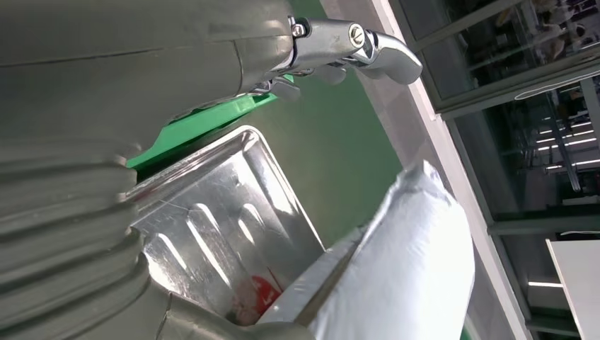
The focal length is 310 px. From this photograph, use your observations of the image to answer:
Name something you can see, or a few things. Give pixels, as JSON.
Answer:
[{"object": "parcel", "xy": [403, 269]}, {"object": "tray", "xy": [226, 219]}]

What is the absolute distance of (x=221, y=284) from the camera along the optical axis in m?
0.275

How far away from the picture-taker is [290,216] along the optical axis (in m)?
0.348
